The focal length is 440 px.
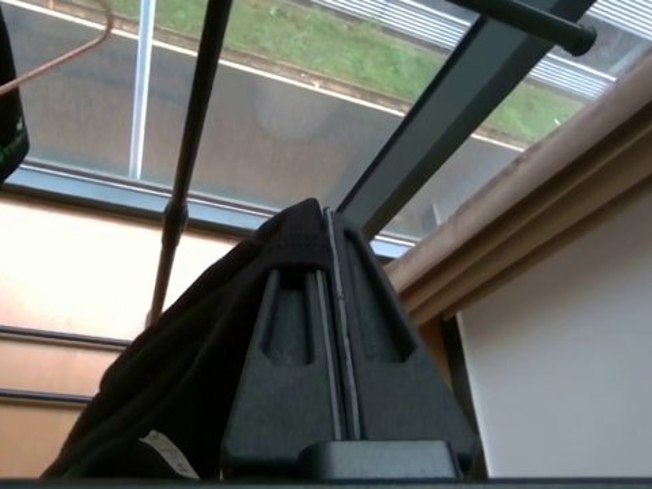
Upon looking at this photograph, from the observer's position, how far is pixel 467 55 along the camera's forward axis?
89.1cm

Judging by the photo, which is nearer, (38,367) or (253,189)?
(38,367)

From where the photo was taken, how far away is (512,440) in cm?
122.0

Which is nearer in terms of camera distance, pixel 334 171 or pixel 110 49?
pixel 110 49

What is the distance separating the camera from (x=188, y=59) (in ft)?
3.304

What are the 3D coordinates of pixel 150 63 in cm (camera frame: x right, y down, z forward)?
(-41.3, -42.8, 100.6)

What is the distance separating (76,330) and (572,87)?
4.189 feet

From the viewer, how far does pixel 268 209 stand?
59.50 inches

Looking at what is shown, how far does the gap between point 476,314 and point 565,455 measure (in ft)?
1.350

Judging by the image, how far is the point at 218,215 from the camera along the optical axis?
55.56 inches

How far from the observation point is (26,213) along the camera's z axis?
115.3cm

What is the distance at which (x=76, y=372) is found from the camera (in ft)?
3.474

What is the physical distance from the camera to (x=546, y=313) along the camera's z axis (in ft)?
3.837

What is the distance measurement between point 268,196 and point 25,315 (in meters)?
0.781

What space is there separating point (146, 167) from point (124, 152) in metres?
0.081

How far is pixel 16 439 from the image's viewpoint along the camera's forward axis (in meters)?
0.947

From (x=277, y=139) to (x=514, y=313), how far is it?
807 millimetres

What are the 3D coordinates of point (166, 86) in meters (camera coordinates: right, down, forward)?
(-0.399, -0.397, 1.075)

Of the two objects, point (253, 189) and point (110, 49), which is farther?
point (253, 189)

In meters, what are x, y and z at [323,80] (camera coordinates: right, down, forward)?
(-0.006, -0.401, 1.083)

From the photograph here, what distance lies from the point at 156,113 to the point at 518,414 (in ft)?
4.089
